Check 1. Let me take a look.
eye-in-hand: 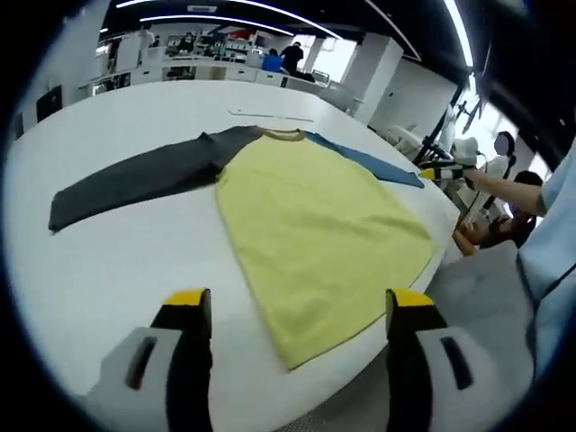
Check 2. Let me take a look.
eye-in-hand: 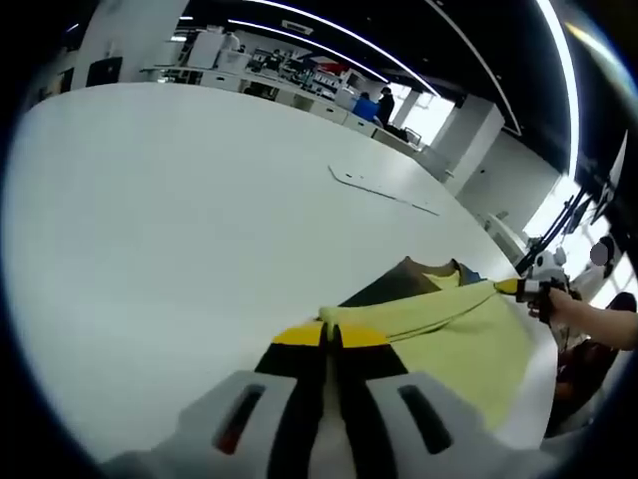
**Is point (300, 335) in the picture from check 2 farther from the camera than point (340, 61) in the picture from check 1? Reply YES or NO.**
NO

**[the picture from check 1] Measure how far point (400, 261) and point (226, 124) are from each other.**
Roughly 0.446 m

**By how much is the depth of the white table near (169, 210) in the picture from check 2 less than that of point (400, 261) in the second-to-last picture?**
0.105 m

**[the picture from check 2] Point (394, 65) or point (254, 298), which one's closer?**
Point (254, 298)

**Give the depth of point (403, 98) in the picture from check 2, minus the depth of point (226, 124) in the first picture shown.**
4.471 m

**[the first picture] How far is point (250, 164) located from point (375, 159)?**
Roughly 0.408 m

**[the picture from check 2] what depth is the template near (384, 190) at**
Roughly 0.392 m

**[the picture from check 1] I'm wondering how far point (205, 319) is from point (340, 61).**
Roughly 6.197 m

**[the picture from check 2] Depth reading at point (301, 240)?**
Roughly 0.191 m

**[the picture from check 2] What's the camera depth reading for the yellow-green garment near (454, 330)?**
Roughly 0.157 m

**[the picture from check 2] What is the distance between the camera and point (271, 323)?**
Roughly 0.122 m

